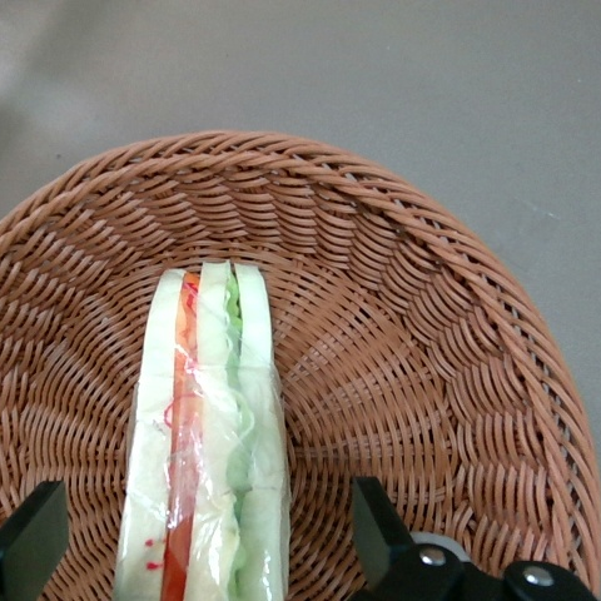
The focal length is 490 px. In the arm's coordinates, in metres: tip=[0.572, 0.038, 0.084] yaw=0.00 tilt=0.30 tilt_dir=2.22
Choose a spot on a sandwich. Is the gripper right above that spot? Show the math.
Sandwich: at (204, 425)
Going straight down, the gripper lands at: (206, 463)
Error right in the image ≈ 0.000 m
Error up in the image ≈ 0.013 m
Image right, in the arm's axes = (cos(yaw), sin(yaw)) = (cos(0.00), sin(0.00)) = (1.000, 0.000)
Image up, in the arm's axes = (-sin(yaw), cos(yaw)) = (0.000, 1.000)
Move = error right · image right + error up · image up = 0.000 · (1.000, 0.000) + 0.013 · (0.000, 1.000) = (0.000, 0.013) m
Goal = tip + move = (0.572, 0.038) + (0.000, 0.013) = (0.572, 0.051) m
Length of the move = √(0.000² + 0.013²) = 0.013 m
Lined up (within 0.02 m)? 0.013 < 0.02, so yes
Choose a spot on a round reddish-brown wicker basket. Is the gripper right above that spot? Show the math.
Round reddish-brown wicker basket: at (415, 313)
Going straight down, the gripper lands at: (206, 463)
Error right in the image ≈ 0.080 m
Error up in the image ≈ 0.053 m
Image right, in the arm's axes = (cos(yaw), sin(yaw)) = (cos(0.00), sin(0.00)) = (1.000, 0.000)
Image up, in the arm's axes = (-sin(yaw), cos(yaw)) = (0.000, 1.000)
Move = error right · image right + error up · image up = 0.080 · (1.000, 0.000) + 0.053 · (0.000, 1.000) = (0.080, 0.053) m
Goal = tip + move = (0.572, 0.038) + (0.080, 0.053) = (0.652, 0.091) m
Length of the move = √(0.080² + 0.053²) = 0.096 m
Lined up (within 0.02 m)? 0.096 ≥ 0.02, so no
